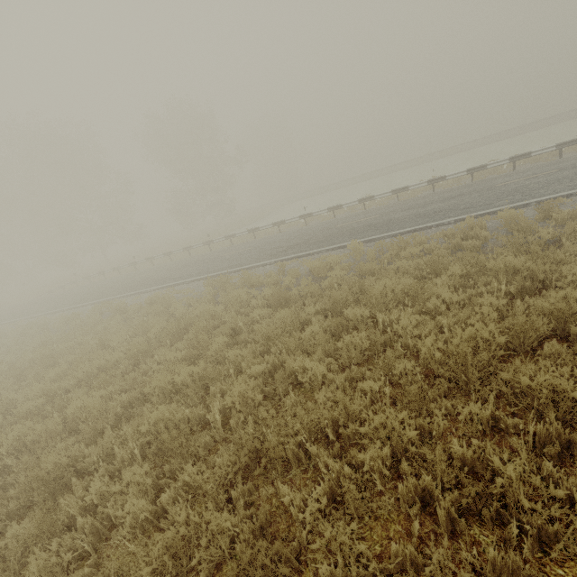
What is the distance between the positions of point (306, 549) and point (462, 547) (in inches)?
57.2

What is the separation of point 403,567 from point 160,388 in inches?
192

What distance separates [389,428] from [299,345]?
2.81m

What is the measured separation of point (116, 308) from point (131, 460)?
32.3 ft

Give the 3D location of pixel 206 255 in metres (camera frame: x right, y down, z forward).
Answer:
(-5.84, -2.33, 20.42)

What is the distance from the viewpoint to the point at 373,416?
348 cm

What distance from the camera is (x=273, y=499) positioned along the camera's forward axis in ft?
11.5

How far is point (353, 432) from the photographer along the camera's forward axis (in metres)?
3.87

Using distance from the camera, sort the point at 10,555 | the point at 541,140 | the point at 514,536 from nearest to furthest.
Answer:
1. the point at 514,536
2. the point at 10,555
3. the point at 541,140

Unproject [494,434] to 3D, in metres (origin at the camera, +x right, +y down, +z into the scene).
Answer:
(2.45, 1.73, 3.43)

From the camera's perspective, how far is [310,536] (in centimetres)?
287

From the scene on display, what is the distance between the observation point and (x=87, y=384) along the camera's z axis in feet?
24.9

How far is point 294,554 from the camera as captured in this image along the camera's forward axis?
2.90 metres

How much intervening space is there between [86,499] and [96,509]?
0.31 meters

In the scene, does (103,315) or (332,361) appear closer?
(332,361)

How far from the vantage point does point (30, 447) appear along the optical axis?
18.0ft

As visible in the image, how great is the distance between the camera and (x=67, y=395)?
7160 mm

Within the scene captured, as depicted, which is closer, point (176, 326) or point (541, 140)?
point (176, 326)

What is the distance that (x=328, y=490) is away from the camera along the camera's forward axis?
325cm

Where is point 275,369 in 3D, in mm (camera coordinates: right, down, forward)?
(-264, 1632, 5836)

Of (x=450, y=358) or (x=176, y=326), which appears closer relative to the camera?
(x=450, y=358)

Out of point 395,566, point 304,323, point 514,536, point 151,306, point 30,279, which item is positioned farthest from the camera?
point 30,279
